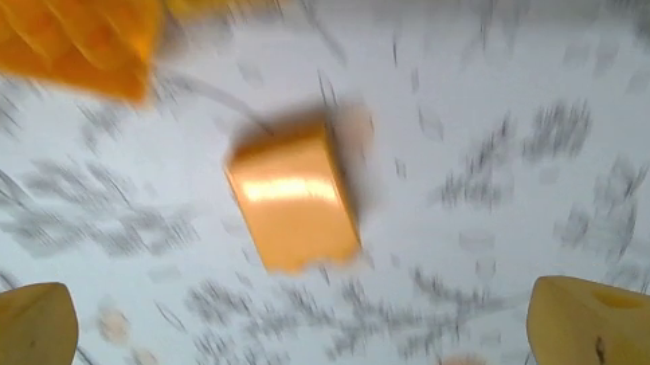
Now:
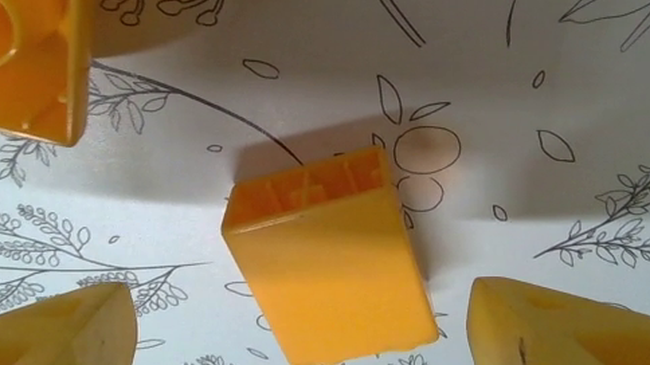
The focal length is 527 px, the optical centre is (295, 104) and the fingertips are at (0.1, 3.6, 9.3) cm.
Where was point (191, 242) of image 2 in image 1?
[200, 186]
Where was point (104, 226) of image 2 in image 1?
[143, 176]
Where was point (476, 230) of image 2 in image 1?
[387, 184]
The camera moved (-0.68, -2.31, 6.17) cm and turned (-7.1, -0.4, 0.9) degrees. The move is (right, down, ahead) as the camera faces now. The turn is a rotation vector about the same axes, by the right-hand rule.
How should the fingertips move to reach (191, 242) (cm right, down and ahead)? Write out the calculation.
Same point in image 1: (200, 186)
Lens distortion: small
Corrected for the turn = (200, 186) rotated by (7.1, 0.4, -0.9) degrees = (206, 121)
Disparity in y = 121 - 242 = -121 px
Pixels from centre = 121 - 104 = 17 px
Depth = (focal length * move down - pixels from centre * move ahead) / disparity = (527 * (-2.31) - 17 * 6.17) / (-121) = (-1217.37 - 104.89) / (-121) = -1322.26 / (-121) = 10.9 cm
Right of the camera = (x - centre x) * depth / focal length = (191 - 295) * 10.9 / 527 = -2.2 cm
Down from the camera = (y - centre y) * depth / focal length = (242 - 104) * 10.9 / 527 = 2.9 cm
From the fingertips = (right, down, depth) - fingertips = (-2.2, 2.9, 10.9) - (0.1, 3.6, 9.3) = (-2.3, -0.7, 1.6) cm
Between the fingers? no
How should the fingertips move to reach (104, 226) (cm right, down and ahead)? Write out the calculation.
Same point in image 1: (143, 176)
Lens distortion: small
Corrected for the turn = (143, 176) rotated by (7.1, 0.4, -0.9) degrees = (149, 112)
Disparity in y = 112 - 226 = -114 px
Pixels from centre = 112 - 104 = 8 px
Depth = (focal length * move down - pixels from centre * move ahead) / disparity = (527 * (-2.31) - 8 * 6.17) / (-114) = (-1217.37 - 49.36) / (-114) = -1266.73 / (-114) = 11.1 cm
Right of the camera = (x - centre x) * depth / focal length = (104 - 295) * 11.1 / 527 = -4.0 cm
Down from the camera = (y - centre y) * depth / focal length = (226 - 104) * 11.1 / 527 = 2.6 cm
From the fingertips = (right, down, depth) - fingertips = (-4.0, 2.6, 11.1) - (0.1, 3.6, 9.3) = (-4.1, -1.0, 1.8) cm
Between the fingers? no
